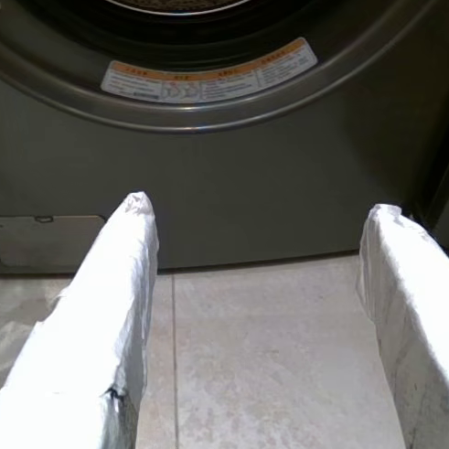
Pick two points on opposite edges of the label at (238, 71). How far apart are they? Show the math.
Real size ≈ 23.5 cm
Endpoints: (102, 89), (317, 62)
Size in the image = √((317 − 102)² + (89 − 62)²) = 217 px
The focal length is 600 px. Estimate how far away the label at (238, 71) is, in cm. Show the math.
Depth = focal length × real size ÷ size in the image = 600 × 23.5 ÷ 217 = 65.0 cm
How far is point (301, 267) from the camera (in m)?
0.916
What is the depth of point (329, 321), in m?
0.858
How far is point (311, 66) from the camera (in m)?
0.643
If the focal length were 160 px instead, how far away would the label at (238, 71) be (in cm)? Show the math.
Depth = focal length × real size ÷ size in the image = 160 × 23.5 ÷ 217 = 17.3 cm
